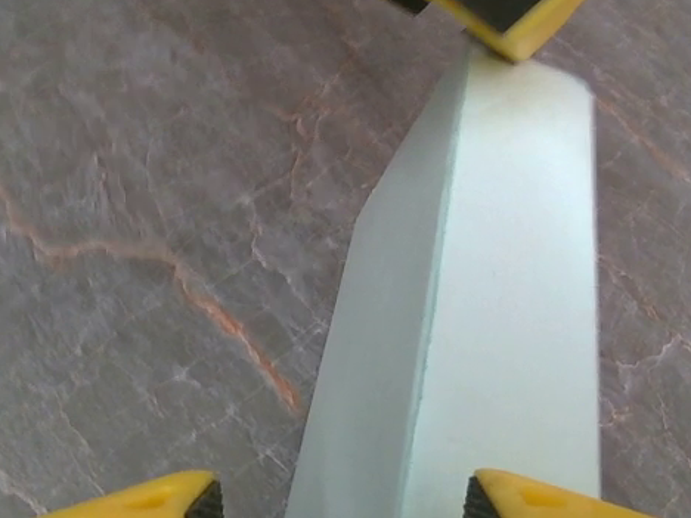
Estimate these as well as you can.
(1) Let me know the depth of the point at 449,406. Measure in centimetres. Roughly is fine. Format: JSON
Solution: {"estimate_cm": 12}
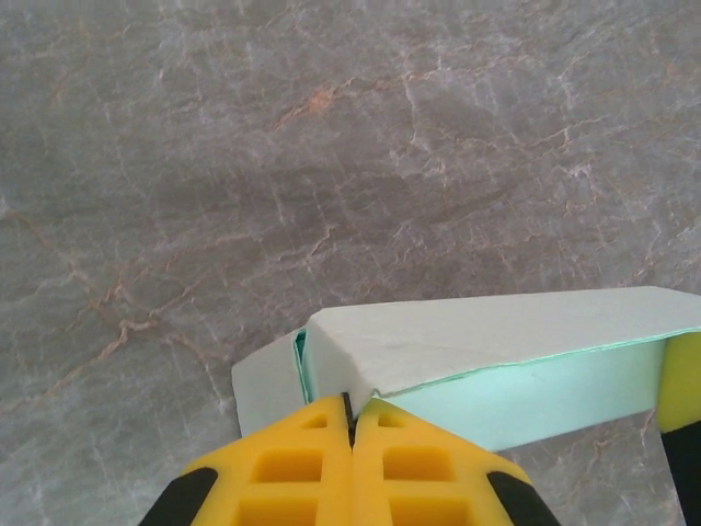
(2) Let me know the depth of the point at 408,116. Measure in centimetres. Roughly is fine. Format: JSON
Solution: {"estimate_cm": 26}
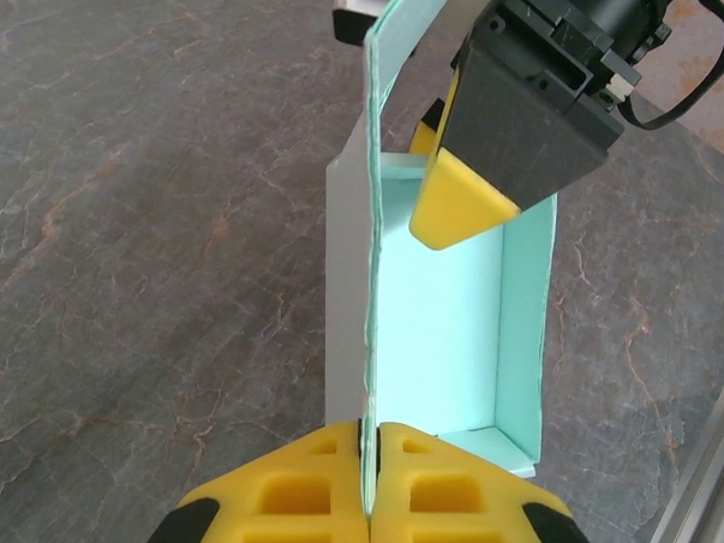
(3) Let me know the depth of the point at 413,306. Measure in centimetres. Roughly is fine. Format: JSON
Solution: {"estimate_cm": 22}
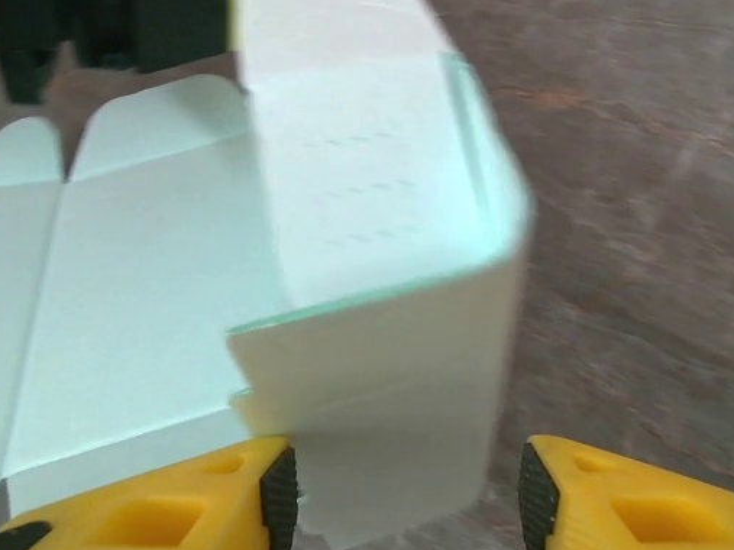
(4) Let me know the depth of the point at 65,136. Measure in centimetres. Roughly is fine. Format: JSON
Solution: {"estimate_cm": 30}
